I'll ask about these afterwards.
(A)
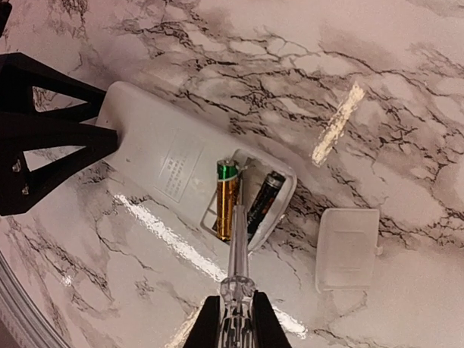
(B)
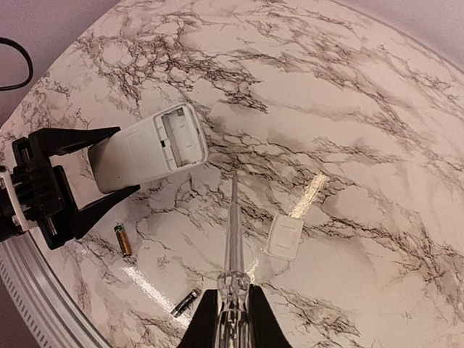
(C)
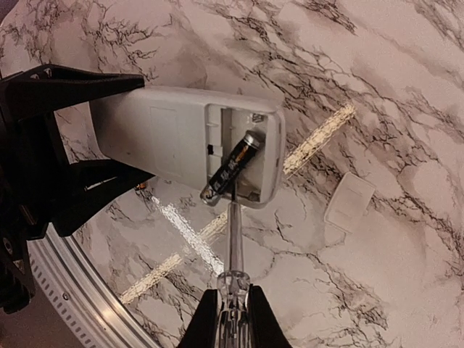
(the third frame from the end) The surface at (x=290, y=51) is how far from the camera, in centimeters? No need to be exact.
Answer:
14 cm
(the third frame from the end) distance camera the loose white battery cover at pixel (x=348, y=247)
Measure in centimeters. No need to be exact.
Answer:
13 cm
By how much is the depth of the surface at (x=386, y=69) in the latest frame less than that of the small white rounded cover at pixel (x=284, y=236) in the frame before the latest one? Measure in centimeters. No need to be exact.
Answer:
8 cm
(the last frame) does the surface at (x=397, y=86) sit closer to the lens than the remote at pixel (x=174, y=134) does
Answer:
Nope
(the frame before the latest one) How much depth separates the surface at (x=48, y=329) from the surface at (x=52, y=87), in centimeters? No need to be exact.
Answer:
19 cm
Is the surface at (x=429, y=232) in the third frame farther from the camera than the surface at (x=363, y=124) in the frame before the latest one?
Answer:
Nope
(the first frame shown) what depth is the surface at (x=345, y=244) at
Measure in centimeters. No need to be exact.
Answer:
13 cm
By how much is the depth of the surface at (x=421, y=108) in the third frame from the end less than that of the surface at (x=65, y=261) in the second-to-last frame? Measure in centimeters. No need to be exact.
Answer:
18 cm
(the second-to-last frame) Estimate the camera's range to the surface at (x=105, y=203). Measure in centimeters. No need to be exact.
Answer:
21 cm
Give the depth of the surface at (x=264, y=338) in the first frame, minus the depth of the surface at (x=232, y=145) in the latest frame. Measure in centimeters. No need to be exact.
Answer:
-6 cm
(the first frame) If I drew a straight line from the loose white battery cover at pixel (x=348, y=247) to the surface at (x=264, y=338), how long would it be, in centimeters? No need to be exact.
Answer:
9 cm
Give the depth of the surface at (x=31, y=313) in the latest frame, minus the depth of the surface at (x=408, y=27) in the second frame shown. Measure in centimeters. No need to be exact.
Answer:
-7 cm
